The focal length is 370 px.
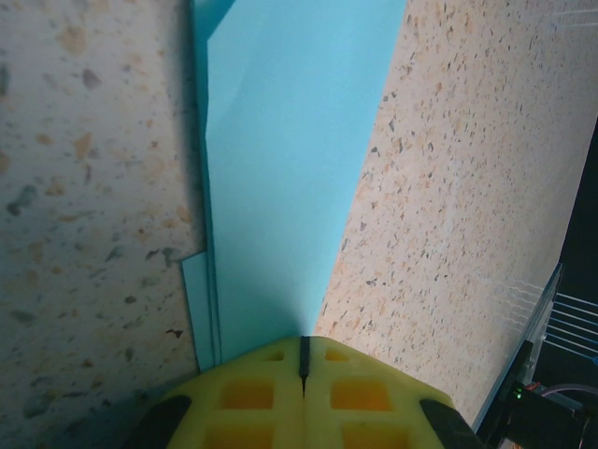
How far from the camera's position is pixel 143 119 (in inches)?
2.09

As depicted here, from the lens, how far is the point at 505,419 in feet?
1.345

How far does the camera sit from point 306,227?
0.278 ft

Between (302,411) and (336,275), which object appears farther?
(336,275)

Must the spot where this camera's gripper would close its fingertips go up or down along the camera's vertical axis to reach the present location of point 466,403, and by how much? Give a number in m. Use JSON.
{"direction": "down", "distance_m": 0.113}

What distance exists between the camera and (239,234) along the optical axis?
70mm

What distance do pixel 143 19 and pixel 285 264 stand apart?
5.3 cm

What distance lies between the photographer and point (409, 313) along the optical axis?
150 mm

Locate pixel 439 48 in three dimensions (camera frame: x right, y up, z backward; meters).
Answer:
(0.044, 0.055, -0.113)

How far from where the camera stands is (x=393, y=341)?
0.145m

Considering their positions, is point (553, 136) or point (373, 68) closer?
point (373, 68)

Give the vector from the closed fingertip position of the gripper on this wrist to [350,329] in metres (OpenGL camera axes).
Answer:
(0.015, 0.001, -0.023)

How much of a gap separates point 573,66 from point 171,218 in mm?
339

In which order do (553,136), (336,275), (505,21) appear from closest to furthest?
(336,275) < (505,21) < (553,136)

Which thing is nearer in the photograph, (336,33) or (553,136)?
(336,33)

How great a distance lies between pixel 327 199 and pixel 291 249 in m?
0.015

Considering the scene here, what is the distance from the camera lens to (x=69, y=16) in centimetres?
4.4

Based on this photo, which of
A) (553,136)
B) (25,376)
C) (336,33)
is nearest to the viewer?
(25,376)

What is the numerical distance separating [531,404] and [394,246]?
1.363ft

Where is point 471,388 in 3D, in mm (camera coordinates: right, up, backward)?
(140, -134, -293)

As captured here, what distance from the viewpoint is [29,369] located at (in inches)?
1.97

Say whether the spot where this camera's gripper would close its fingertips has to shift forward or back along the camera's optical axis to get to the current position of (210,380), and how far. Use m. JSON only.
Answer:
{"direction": "back", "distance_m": 0.024}

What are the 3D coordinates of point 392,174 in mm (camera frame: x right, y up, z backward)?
(29, 15, -111)

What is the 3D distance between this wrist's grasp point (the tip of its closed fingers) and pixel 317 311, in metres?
0.012

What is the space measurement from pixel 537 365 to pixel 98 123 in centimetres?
88.8

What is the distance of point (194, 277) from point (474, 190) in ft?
0.492

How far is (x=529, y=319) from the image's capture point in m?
0.464
